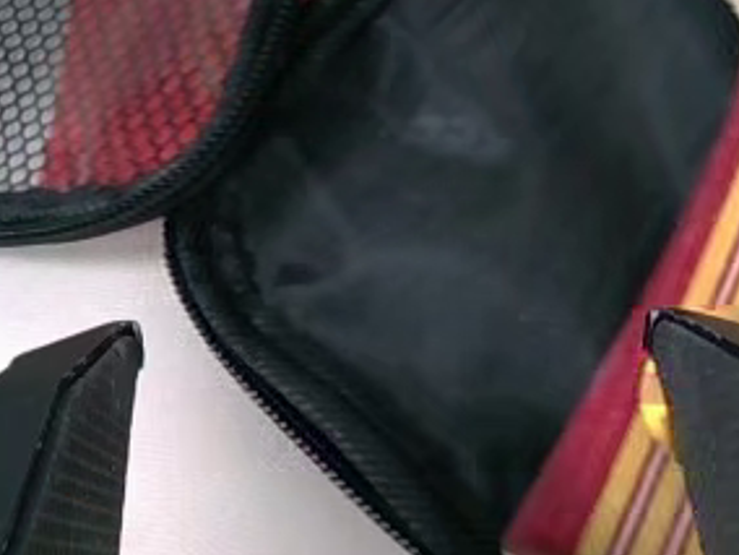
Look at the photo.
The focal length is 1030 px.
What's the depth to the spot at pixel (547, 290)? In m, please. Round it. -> 0.15 metres
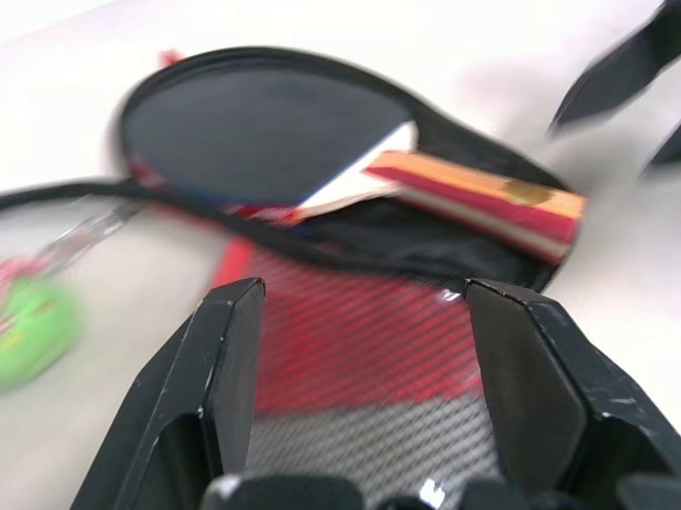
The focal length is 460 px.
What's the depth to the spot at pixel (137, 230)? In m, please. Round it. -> 0.22 metres
